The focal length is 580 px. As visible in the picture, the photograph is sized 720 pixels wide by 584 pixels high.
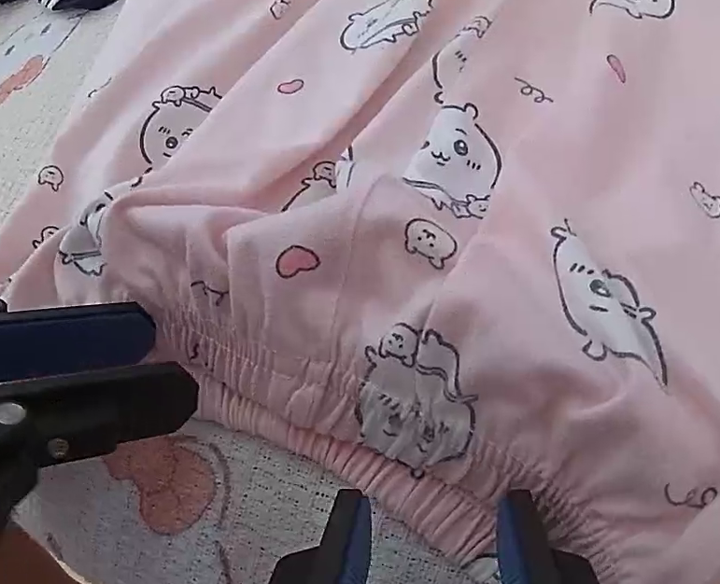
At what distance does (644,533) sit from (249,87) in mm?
166

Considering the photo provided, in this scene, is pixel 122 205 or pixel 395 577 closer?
pixel 395 577

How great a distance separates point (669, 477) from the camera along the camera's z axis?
3.74 inches

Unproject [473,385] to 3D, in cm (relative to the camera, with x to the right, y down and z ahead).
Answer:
(2.2, 1.8, 10.9)

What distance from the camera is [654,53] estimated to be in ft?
0.45

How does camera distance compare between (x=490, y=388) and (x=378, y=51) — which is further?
(x=378, y=51)

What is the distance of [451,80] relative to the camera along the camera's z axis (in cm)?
15.1

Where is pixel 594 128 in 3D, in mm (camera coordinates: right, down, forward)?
(57, -42, 131)

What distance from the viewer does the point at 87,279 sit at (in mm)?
147

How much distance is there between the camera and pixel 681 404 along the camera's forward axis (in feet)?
0.32

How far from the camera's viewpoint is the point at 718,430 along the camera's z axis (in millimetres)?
95

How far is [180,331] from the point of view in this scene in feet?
0.46

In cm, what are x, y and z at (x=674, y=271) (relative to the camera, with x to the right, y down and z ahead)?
(6.7, -0.6, 11.1)

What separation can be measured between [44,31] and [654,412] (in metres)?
0.42

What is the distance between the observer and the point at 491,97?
145 millimetres

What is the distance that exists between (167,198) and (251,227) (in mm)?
34

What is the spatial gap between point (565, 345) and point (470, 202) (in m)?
0.04

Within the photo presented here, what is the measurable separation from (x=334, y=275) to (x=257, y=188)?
0.136ft

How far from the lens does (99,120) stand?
7.89 inches

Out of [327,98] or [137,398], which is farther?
[327,98]

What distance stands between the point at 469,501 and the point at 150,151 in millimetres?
144
